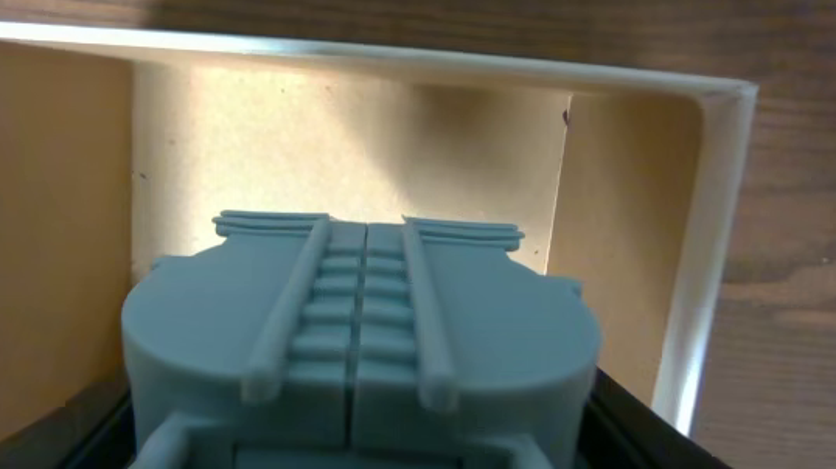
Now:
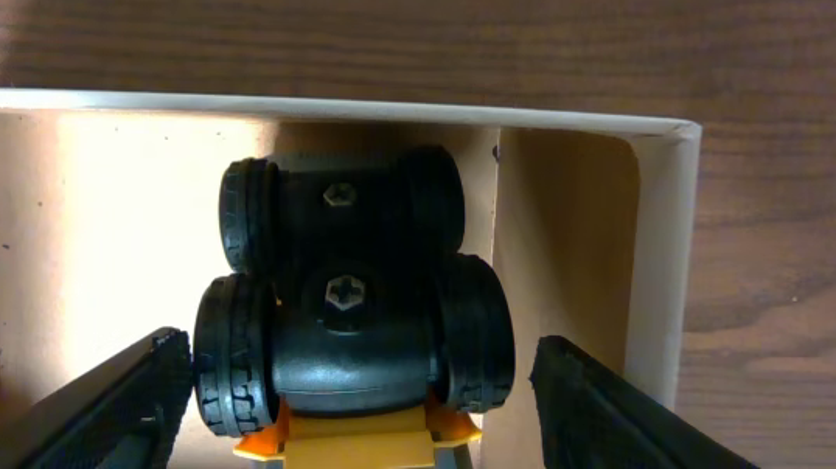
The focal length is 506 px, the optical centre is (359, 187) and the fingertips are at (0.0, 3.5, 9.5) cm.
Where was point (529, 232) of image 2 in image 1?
[596, 180]
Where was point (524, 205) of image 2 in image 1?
[592, 159]
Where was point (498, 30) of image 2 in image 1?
[576, 8]
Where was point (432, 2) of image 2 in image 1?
out of view
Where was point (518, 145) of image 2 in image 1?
[589, 109]
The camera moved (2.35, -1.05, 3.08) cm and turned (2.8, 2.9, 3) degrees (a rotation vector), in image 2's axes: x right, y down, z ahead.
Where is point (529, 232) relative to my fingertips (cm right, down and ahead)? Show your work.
In image 1: (596, 180)
Lens distortion: small
With the camera's turn undone = (596, 180) rotated by (-2.8, -2.9, -3) degrees = (565, 193)
Shift in y = 193 - 232 = -39 px
Pixels from centre = 193 - 187 = 6 px
Depth = (focal length * move down - pixels from centre * move ahead) / shift = (506 * (-1.05) - 6 * 3.08) / (-39) = (-531.3 - 18.48) / (-39) = -549.78 / (-39) = 14.1 cm
Right of the camera = (x - centre x) * depth / focal length = (529 - 359) * 14.1 / 506 = 4.7 cm
Down from the camera = (y - centre y) * depth / focal length = (232 - 187) * 14.1 / 506 = 1.3 cm
From the fingertips = (right, down, depth) - fingertips = (4.7, 1.3, 14.1) - (0.0, 3.5, 9.5) = (4.7, -2.2, 4.6) cm
Is that point where the fingertips would close? no
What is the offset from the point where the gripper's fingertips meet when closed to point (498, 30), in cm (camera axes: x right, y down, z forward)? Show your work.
In image 1: (576, 8)
Lens distortion: small
With the camera's turn undone = (576, 8) rotated by (-2.8, -2.9, -3) degrees = (534, 29)
Shift in x = 534 - 498 = 36 px
Pixels from centre = 534 - 359 = 175 px
Depth = (focal length * move right - pixels from centre * move ahead) / shift = (506 * 2.35 - 175 * 3.08) / 36 = (1189.1 - 539) / 36 = 650.1 / 36 = 18.1 cm
Right of the camera = (x - centre x) * depth / focal length = (498 - 359) * 18.1 / 506 = 5.0 cm
Down from the camera = (y - centre y) * depth / focal length = (30 - 187) * 18.1 / 506 = -5.6 cm
From the fingertips = (right, down, depth) - fingertips = (5.0, -5.6, 18.1) - (0.0, 3.5, 9.5) = (5.0, -9.1, 8.6) cm
Is that point where the fingertips would close? no
